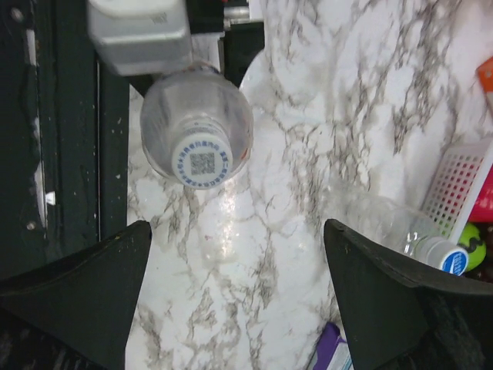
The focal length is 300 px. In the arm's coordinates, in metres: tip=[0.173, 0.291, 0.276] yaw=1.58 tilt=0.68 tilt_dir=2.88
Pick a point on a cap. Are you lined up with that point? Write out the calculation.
Cap: at (437, 252)
Where the gripper would land if lowered straight down: (203, 159)
Offset right in the image ≈ 0.179 m
Offset up in the image ≈ -0.060 m
Image right, in the arm's axes = (cos(yaw), sin(yaw)) = (cos(1.58), sin(1.58)) = (-0.009, 1.000)
Image up, in the arm's axes = (-sin(yaw), cos(yaw)) = (-1.000, -0.009)
Move = offset right × image right + offset up × image up = 0.179 × (-0.009, 1.000) + (-0.060) × (-1.000, -0.009) = (0.058, 0.180) m
New position = tip + move = (0.173, 0.291) + (0.058, 0.180) = (0.231, 0.471) m
Length of the move = √(0.058² + 0.180²) = 0.189 m
Lined up (within 0.02 m)? 0.189 ≥ 0.02, so no
